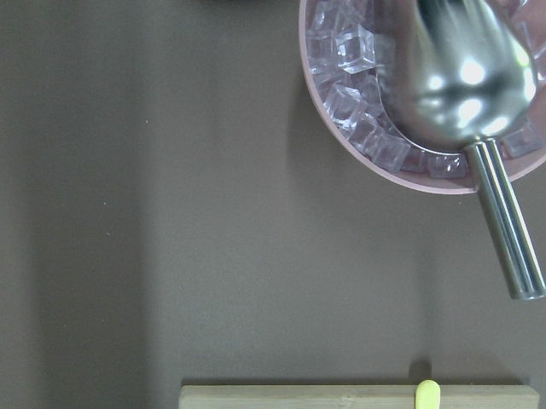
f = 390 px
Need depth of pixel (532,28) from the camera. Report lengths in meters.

0.281 m

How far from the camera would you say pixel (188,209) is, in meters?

0.328 m

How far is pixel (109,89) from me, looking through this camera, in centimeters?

31.1 cm

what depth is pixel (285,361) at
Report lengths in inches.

13.8 in

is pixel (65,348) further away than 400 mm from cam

No

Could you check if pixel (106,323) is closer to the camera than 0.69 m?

Yes

